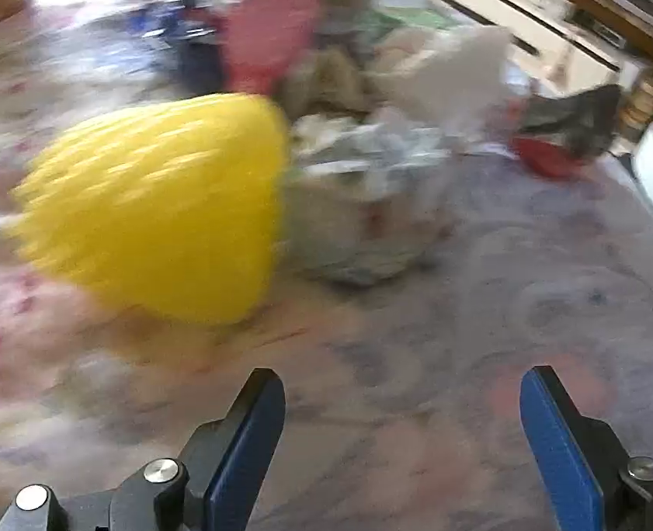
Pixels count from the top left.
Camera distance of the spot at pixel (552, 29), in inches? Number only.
43.6
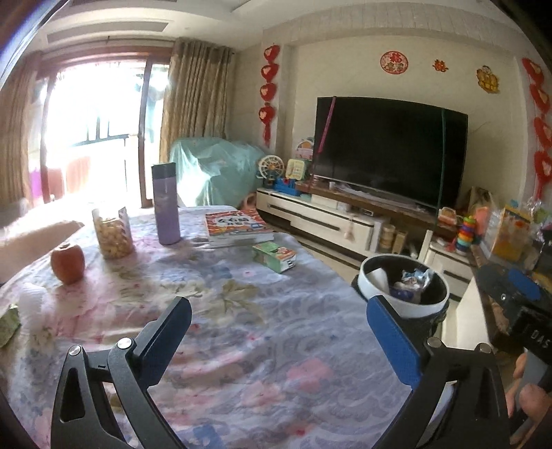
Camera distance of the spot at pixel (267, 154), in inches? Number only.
79.7
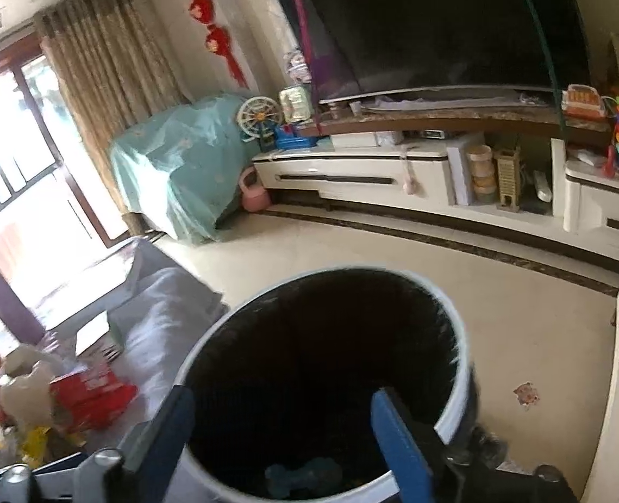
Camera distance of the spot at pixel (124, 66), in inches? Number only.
76.2
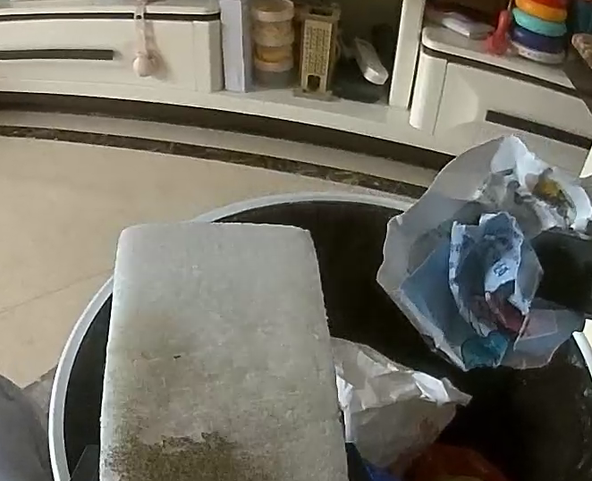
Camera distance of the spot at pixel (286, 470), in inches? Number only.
3.4
